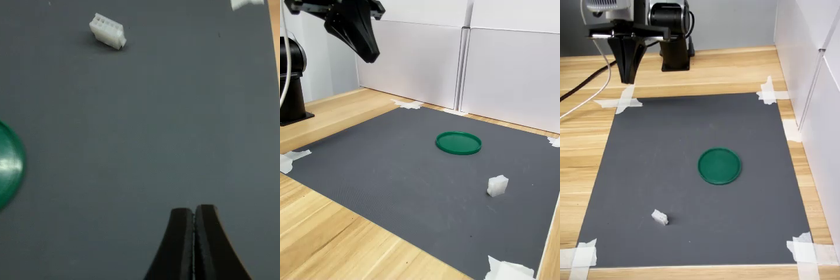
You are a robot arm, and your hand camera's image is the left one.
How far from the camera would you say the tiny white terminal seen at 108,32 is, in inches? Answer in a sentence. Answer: Seen from the camera, the tiny white terminal seen at 108,32 lies at a depth of 12.0 in.
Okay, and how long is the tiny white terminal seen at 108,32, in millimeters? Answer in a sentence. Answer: From one end to the other, the tiny white terminal seen at 108,32 is roughly 32 mm.
